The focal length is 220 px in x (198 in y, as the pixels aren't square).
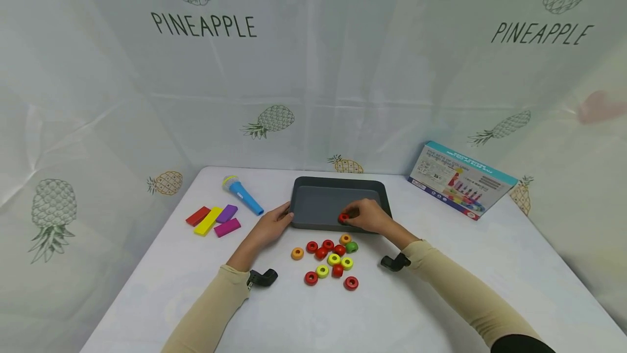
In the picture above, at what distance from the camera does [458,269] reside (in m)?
0.383

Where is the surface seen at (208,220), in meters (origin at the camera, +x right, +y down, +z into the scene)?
(-0.274, 0.129, 0.584)

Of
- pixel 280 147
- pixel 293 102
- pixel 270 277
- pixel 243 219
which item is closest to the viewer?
pixel 270 277

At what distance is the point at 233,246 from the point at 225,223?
0.070m

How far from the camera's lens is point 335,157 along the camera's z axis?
0.695 meters

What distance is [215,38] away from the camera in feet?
1.371

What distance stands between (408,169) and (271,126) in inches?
18.11

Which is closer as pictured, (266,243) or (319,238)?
(266,243)

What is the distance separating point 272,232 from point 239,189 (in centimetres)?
22.1

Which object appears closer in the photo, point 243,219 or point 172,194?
point 243,219

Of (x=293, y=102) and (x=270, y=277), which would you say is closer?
(x=270, y=277)

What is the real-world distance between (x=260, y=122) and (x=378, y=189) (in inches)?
16.24

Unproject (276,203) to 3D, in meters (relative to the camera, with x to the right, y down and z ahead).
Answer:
(-0.113, 0.091, 0.686)

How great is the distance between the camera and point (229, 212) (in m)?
0.605

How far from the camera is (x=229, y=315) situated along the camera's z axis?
0.417 m

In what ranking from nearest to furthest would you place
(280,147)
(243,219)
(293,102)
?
(293,102), (243,219), (280,147)

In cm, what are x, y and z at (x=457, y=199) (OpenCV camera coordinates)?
(40.5, 7.0, 62.7)

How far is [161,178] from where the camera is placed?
25.73 inches

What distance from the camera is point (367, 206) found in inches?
20.43

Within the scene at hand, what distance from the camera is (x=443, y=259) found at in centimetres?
40.2

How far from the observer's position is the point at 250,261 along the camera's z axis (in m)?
0.468

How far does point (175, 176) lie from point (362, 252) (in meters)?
0.615

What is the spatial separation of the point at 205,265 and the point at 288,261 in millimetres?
191
